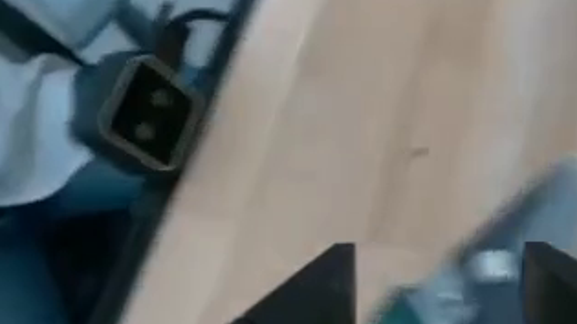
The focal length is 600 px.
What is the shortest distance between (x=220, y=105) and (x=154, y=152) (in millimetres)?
46

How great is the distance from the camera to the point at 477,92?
23.4cm

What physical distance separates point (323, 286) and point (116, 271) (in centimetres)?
22.5

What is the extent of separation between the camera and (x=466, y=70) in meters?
0.24

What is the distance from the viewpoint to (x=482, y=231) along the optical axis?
0.20m

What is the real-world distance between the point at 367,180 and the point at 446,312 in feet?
0.24

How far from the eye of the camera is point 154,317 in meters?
0.27

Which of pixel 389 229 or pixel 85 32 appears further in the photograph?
pixel 85 32

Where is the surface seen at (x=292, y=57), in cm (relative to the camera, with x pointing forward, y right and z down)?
(30.3, 0.3, -5.2)

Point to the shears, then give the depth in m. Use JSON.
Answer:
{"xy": [468, 317], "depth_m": 0.177}

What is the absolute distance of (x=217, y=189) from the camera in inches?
11.16

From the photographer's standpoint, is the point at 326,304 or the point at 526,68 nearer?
the point at 326,304

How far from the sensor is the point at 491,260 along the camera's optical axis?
18.6 centimetres

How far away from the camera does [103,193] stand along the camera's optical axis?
2.365 feet

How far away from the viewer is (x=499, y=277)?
0.18 metres

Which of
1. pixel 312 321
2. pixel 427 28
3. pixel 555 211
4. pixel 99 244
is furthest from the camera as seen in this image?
pixel 99 244

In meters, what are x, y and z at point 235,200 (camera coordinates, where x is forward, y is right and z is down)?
(0.275, -0.023, 0.017)

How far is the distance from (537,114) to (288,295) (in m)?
0.17
